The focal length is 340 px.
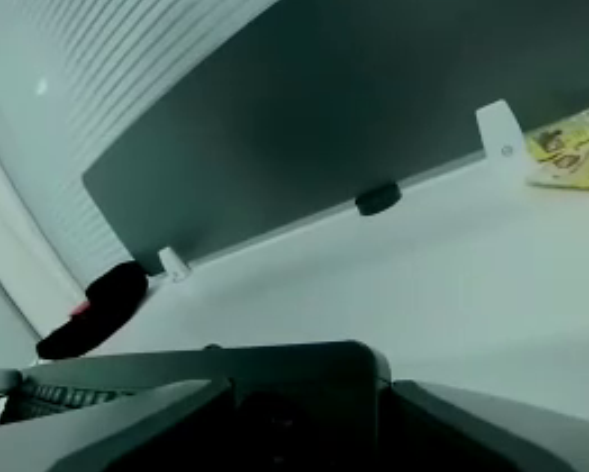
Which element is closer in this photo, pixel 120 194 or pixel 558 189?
pixel 558 189

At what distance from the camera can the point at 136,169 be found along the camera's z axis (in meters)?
0.50

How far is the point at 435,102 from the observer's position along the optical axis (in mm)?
303

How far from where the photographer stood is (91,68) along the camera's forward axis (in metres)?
0.49

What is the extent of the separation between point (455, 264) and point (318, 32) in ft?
0.84

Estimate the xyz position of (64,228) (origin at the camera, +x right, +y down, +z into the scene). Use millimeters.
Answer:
(-561, -12, 744)

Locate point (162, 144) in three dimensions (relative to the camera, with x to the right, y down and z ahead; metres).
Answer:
(-0.188, -0.127, 0.457)

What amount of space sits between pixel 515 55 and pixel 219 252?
470 millimetres

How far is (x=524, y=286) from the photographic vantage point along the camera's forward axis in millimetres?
164

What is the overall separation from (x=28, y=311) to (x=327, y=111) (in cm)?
174.8

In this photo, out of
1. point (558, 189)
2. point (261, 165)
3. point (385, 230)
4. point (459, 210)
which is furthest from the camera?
point (261, 165)

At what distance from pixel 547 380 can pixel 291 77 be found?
343mm

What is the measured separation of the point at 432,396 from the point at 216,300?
0.34 metres

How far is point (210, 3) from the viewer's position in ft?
1.21

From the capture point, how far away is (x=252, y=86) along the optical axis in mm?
364

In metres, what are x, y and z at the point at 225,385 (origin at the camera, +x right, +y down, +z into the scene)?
(-0.022, 0.047, 0.102)

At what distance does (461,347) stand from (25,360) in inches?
73.02

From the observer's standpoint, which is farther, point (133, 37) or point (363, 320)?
point (133, 37)

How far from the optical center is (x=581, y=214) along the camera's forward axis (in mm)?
175

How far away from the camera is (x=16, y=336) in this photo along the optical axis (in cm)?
133.0

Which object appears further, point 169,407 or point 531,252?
point 531,252

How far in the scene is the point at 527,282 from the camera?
16.5 centimetres

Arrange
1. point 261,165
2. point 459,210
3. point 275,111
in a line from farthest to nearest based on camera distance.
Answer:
point 261,165 → point 275,111 → point 459,210
